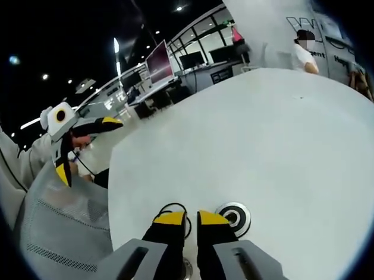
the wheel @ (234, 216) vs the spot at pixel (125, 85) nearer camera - The wheel @ (234, 216).
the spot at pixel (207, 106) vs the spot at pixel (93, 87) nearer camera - The spot at pixel (207, 106).
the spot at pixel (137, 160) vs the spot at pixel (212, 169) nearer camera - The spot at pixel (212, 169).
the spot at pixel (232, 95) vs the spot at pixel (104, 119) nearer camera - The spot at pixel (104, 119).
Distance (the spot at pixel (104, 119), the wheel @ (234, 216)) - 28.2 cm.
